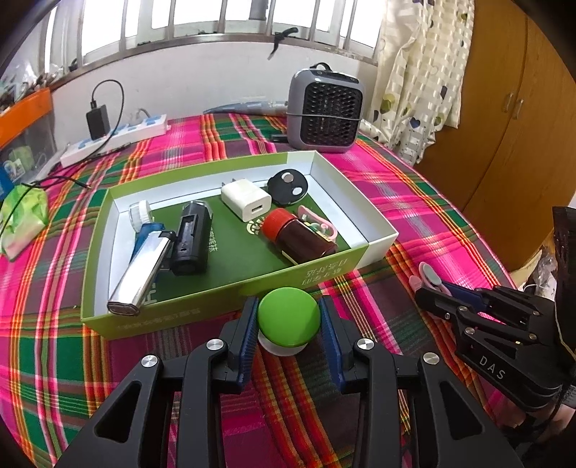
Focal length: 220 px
* **closest between the green lid at column 289, row 316 and the brown bottle at column 298, row 237:** the green lid
* **depth margin the grey heater at column 325, row 112 over the white charger at column 245, row 199:** 8.2cm
* **the black key fob at column 288, row 187 depth from viewpoint:** 21.7cm
